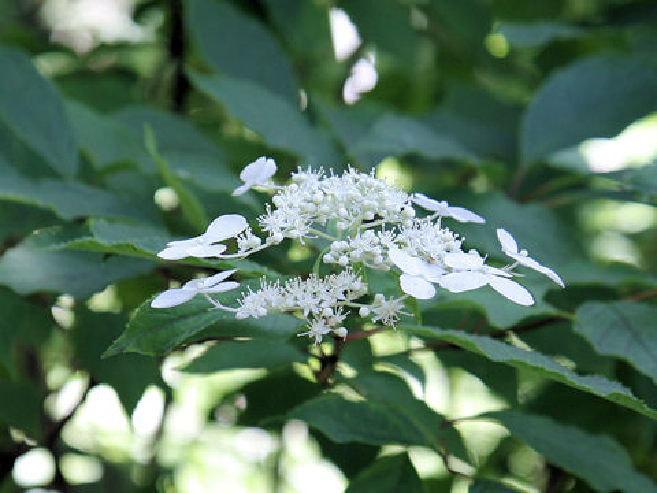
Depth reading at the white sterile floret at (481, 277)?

13.9 in.

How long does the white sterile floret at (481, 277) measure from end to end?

1.1 in.

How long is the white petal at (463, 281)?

0.5 in.

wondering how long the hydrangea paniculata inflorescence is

4.6 in.

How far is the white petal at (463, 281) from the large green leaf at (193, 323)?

3.2 in.

